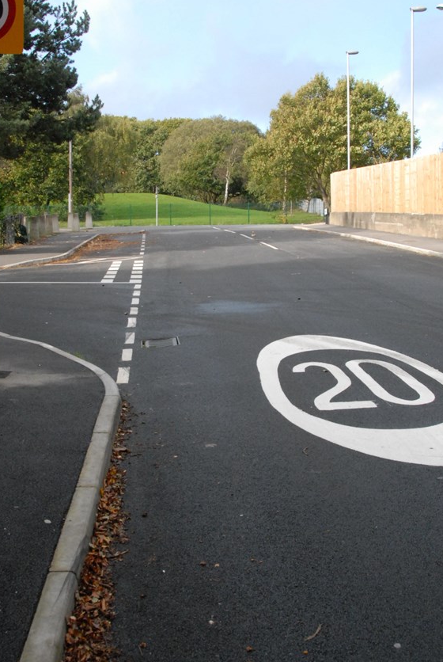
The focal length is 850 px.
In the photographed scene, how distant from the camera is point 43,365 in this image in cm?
850

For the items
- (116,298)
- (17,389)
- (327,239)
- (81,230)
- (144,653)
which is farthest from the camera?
(81,230)

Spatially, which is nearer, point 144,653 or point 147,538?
point 144,653

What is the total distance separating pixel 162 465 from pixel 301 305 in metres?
8.28

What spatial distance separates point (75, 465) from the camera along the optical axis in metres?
5.30

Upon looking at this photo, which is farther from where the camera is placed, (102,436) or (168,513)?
(102,436)

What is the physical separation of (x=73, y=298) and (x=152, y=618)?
12.2 metres

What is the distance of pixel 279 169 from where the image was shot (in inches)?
2785

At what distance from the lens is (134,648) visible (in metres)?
3.32

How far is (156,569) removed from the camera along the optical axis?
4014 mm

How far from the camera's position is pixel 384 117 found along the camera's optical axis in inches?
2891

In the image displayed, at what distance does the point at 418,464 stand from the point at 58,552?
2543 mm

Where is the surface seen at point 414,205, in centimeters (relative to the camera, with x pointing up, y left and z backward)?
(519, -797, -3501)

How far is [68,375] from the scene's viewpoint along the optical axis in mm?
8034

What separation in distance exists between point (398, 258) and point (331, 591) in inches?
813

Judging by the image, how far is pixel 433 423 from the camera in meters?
6.49

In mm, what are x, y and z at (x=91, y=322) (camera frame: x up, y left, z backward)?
(123, 1901, -12349)

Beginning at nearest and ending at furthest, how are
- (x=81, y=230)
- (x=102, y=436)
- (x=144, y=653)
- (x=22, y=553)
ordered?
(x=144, y=653)
(x=22, y=553)
(x=102, y=436)
(x=81, y=230)

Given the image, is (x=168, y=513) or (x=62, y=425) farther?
(x=62, y=425)

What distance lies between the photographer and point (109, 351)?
990 centimetres

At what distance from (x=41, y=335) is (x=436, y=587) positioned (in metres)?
8.10

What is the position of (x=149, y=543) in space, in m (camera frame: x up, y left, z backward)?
(-1.07, 0.37, -4.32)

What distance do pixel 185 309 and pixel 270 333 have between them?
301 cm
